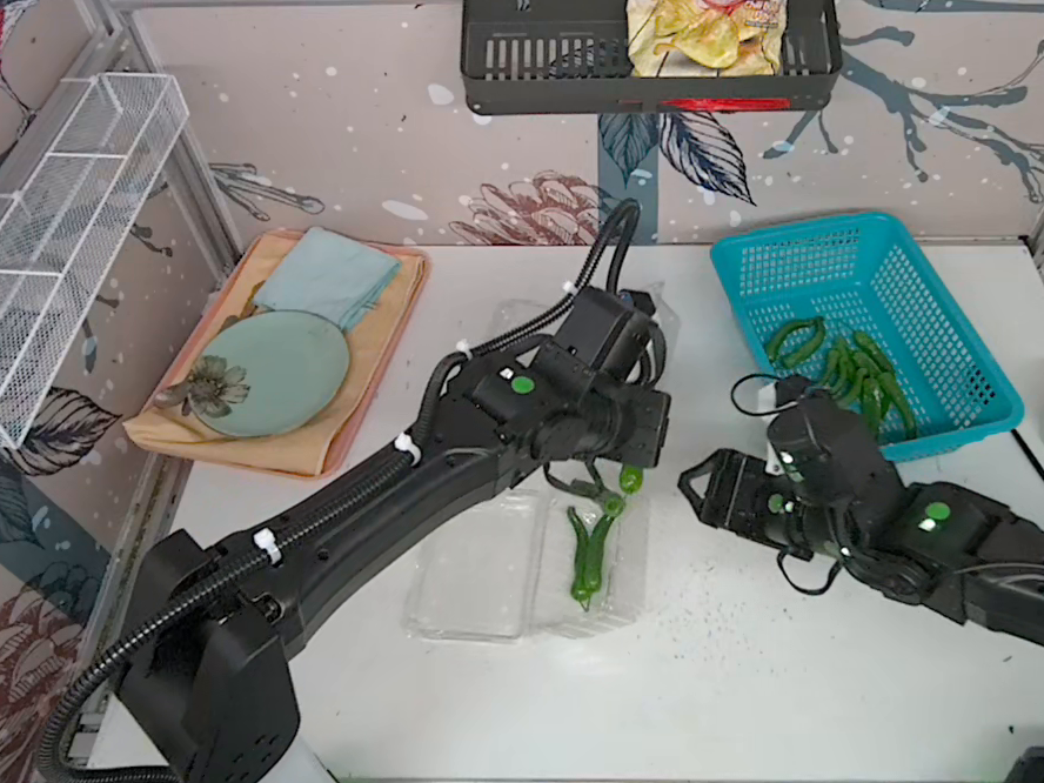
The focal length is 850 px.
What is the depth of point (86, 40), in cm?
94.7
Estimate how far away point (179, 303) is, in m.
1.18
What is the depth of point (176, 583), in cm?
43.8
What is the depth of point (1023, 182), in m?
1.19
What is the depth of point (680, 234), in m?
1.25
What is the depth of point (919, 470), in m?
0.99
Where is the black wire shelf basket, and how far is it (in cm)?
(522, 57), 94.9 cm
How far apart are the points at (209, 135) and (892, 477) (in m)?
0.93
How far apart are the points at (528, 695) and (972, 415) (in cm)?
58.5
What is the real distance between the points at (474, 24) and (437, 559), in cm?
58.8
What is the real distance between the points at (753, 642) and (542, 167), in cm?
66.2
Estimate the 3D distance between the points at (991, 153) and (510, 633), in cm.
87.7
